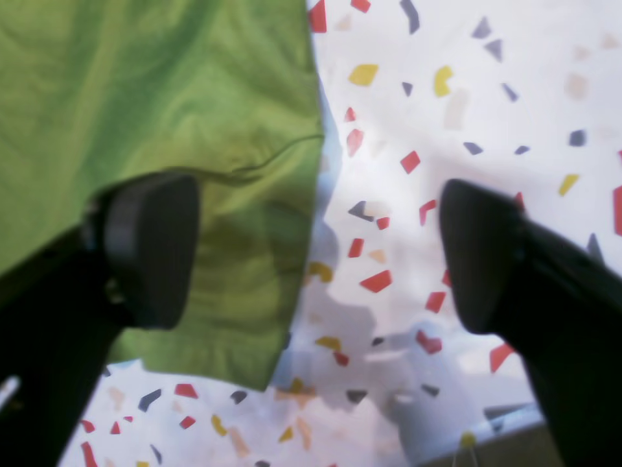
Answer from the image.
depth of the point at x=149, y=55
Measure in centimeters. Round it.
Looks like 18 centimeters.
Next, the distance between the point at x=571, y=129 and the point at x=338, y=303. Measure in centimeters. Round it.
Roughly 12 centimeters in a straight line.
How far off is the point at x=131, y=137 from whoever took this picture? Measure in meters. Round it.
0.19 meters or so.
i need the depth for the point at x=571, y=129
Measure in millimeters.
Looks like 142 millimeters.
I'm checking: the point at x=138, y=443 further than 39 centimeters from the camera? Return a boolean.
False
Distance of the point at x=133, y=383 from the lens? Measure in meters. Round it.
Close to 0.20 meters.
